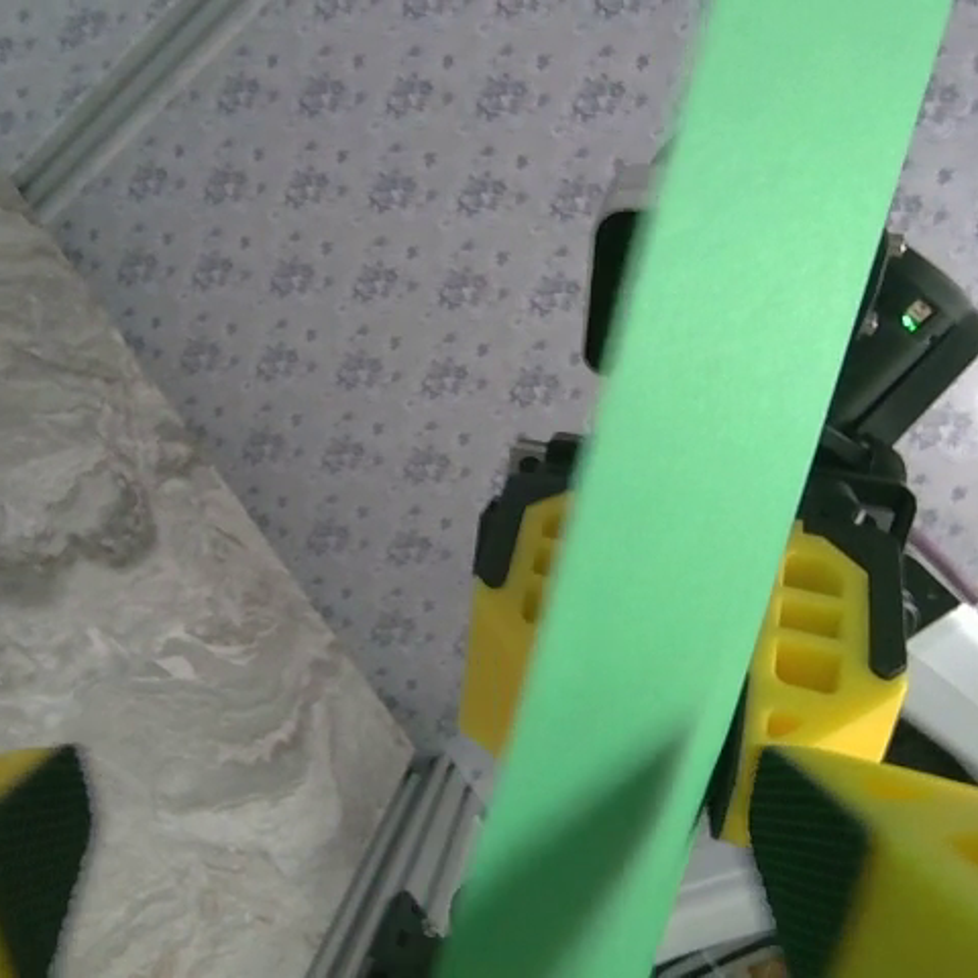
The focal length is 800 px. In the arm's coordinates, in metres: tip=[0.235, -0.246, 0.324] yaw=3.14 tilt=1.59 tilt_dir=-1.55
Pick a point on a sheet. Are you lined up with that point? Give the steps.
Sheet: at (742, 408)
Where the gripper would land, going straight down: (416, 791)
Error right in the image ≈ -0.011 m, after correcting for the viewing angle (in raw pixels, the point is right of the landing spot)
Error up in the image ≈ 0.010 m
Image right, in the arm's axes = (cos(yaw), sin(yaw)) = (cos(3.14), sin(3.14)) = (-1.000, 0.002)
Image up, in the arm's axes = (-sin(yaw), cos(yaw)) = (-0.002, -1.000)
Move = error right × image right + error up × image up = -0.011 × (-1.000, 0.002) + 0.010 × (-0.002, -1.000) = (0.011, -0.010) m
Goal = tip + move = (0.235, -0.246) + (0.011, -0.010) = (0.246, -0.256) m
Distance to move = √(0.011² + (-0.010)²) = 0.015 m
Lined up (within 0.02 m)? 0.015 < 0.02, so yes
